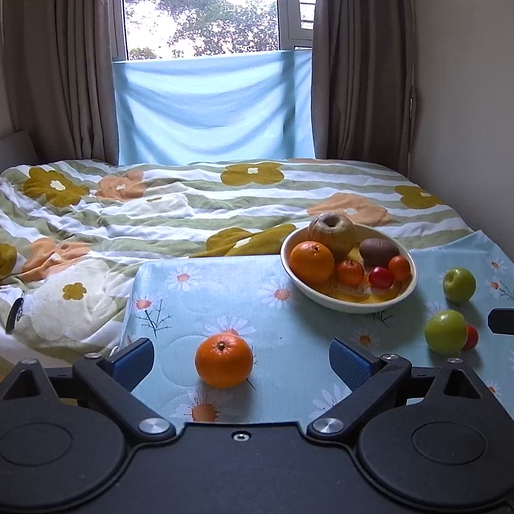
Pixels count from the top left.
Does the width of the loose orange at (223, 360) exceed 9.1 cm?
No
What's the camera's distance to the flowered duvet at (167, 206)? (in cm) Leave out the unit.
101.8
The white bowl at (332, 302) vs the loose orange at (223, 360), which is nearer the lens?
loose orange
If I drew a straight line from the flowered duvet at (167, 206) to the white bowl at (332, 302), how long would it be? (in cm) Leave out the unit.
83.2
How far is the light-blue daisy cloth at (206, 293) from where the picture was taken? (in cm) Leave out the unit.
40.0
